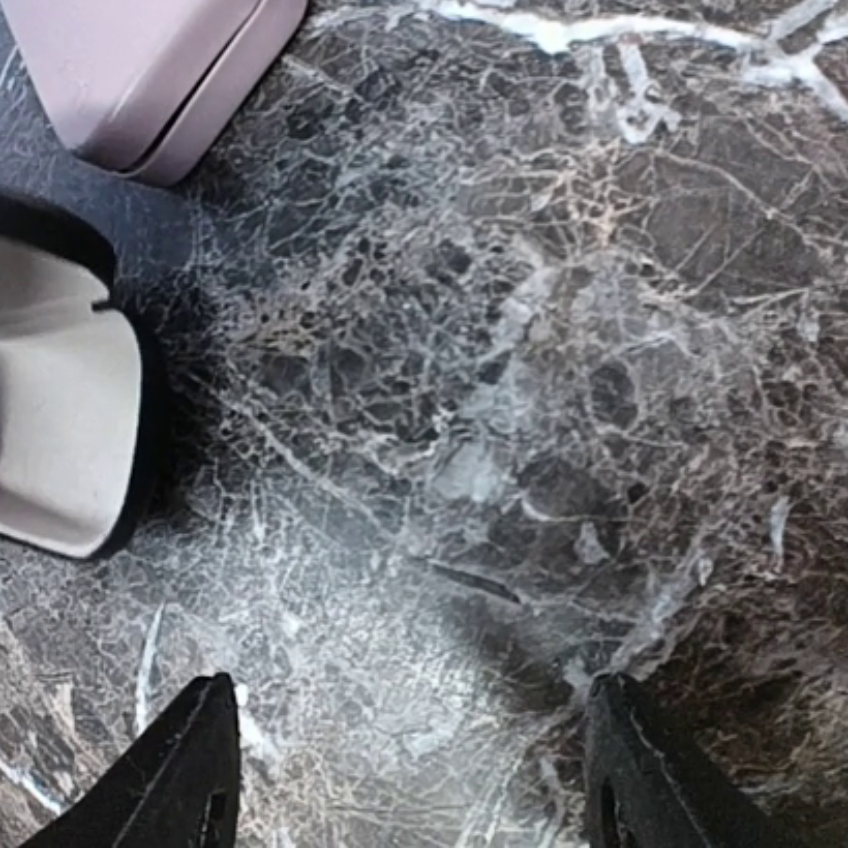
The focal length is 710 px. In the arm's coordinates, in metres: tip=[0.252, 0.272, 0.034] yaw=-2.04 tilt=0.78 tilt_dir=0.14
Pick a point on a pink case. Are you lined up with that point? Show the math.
Pink case: at (149, 9)
Where the gripper would land if lowered straight down: (485, 670)
Offset right in the picture ≈ -0.065 m
Offset up in the picture ≈ 0.139 m
Picture right, in the arm's axes = (cos(yaw), sin(yaw)) = (cos(-2.04), sin(-2.04)) = (-0.452, -0.892)
Picture up, in the arm's axes = (-sin(yaw), cos(yaw)) = (0.892, -0.452)
Move = offset right × picture right + offset up × picture up = -0.065 × (-0.452, -0.892) + 0.139 × (0.892, -0.452) = (0.153, -0.005) m
New position = tip + move = (0.252, 0.272) + (0.153, -0.005) = (0.405, 0.267) m
Distance to move = √(0.153² + (-0.005)²) = 0.153 m
Lined up (within 0.02 m)? 0.153 ≥ 0.02, so no
